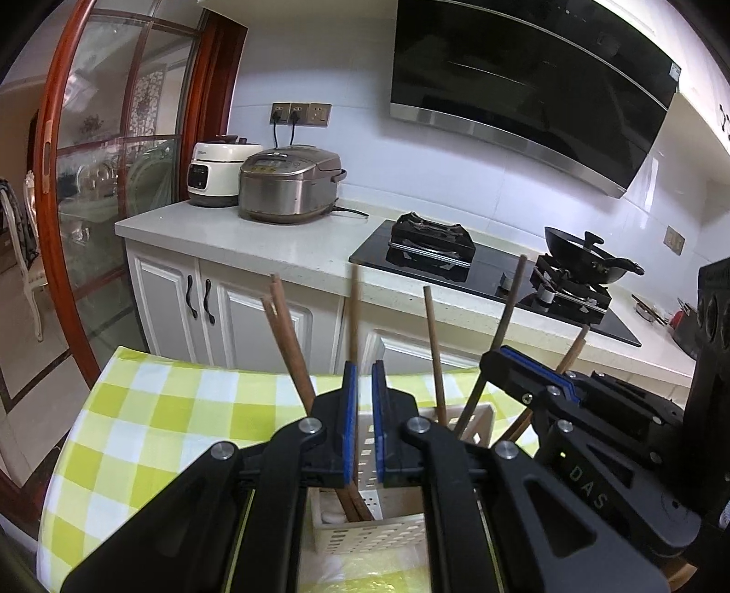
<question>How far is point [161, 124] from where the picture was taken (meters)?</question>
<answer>From the lens, point [161, 124] is about 0.78 meters away.</answer>
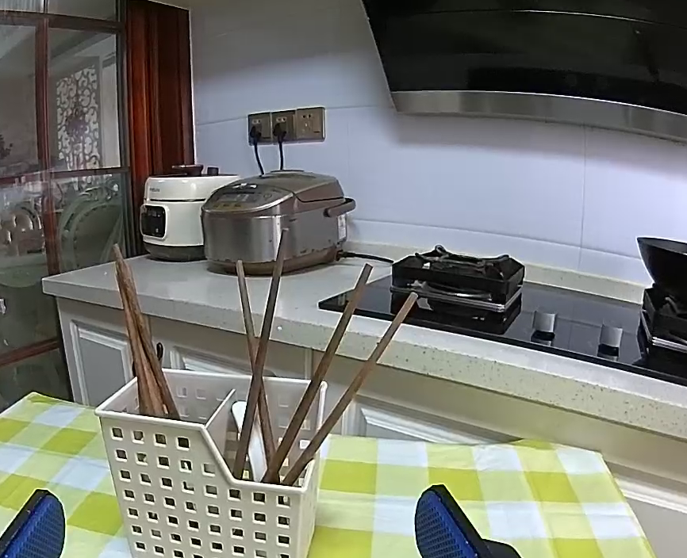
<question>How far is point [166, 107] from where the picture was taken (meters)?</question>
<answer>From the lens, point [166, 107] is about 1.49 meters away.</answer>
